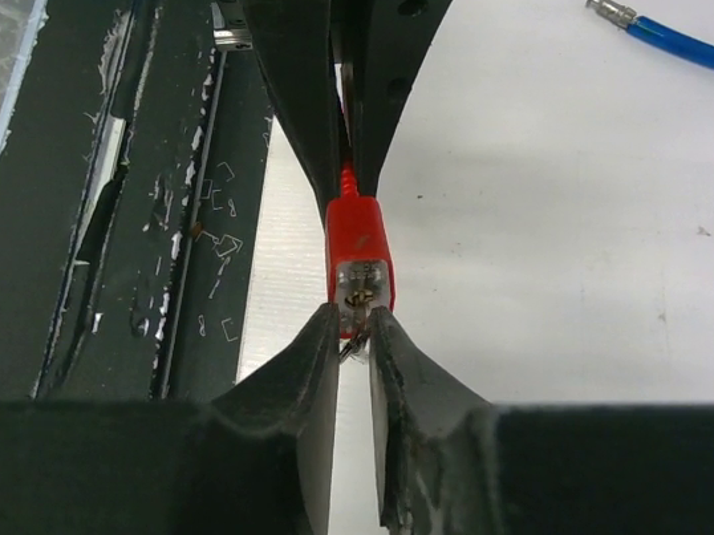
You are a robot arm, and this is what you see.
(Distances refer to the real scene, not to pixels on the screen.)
For the log: distance between the point at column 114, row 15 and the point at column 159, row 279? Roughly is fine.
~7 inches
Measure the straight-line distance from the point at column 558, row 400 to the point at column 27, row 283. Roughly is fine.
~12 inches
Work out how far the point at column 558, row 400 is from the camera's viewpoint. Roughly is fine.
~11 inches
Please compare the point at column 114, row 15 and the point at column 27, row 283 and say which is nearer to the camera.
the point at column 27, row 283
Tell me if the point at column 112, row 320 is beyond 8.3 inches from the camera. Return a boolean.
true
How far from the camera would you say the point at column 159, row 279 is? Roughly is fine.
~12 inches
